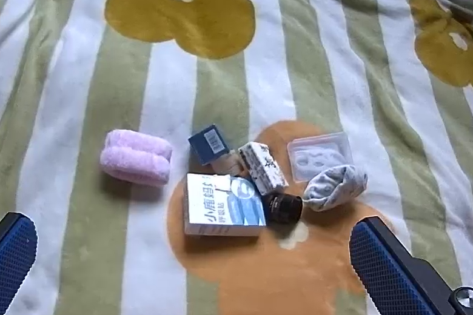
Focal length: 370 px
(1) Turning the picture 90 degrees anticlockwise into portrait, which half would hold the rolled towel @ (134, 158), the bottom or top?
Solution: bottom
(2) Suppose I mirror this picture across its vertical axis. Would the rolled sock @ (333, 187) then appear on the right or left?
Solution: left
